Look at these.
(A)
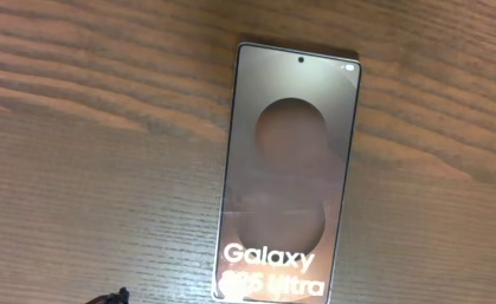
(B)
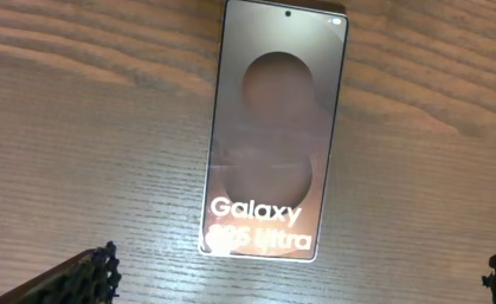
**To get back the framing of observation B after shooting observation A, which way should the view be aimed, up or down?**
Down

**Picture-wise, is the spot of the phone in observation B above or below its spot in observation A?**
Above

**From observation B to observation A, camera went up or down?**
Up

